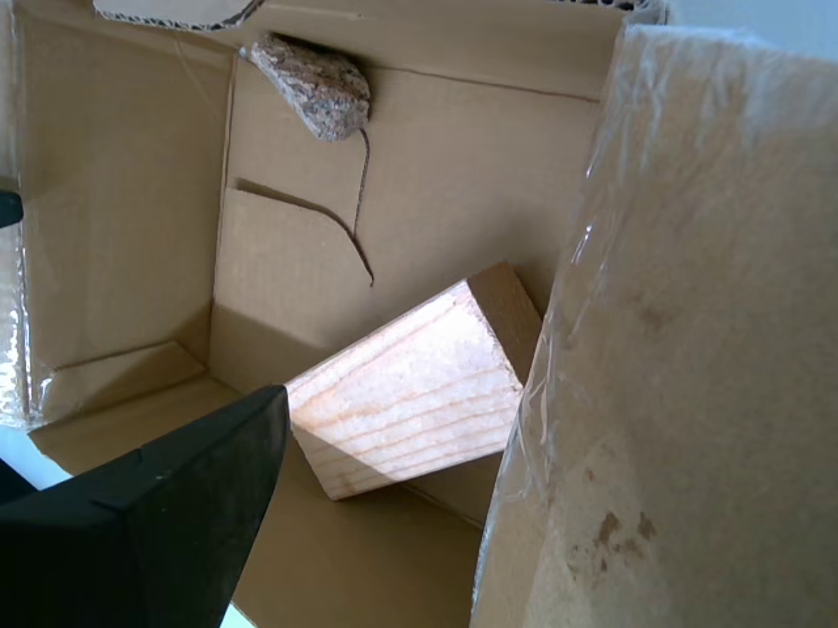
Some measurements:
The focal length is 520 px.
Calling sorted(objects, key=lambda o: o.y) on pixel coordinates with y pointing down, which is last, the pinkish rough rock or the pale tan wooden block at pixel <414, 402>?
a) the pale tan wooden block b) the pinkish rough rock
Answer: a)
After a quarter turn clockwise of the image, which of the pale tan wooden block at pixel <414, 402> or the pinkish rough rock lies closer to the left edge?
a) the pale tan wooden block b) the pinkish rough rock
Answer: a)
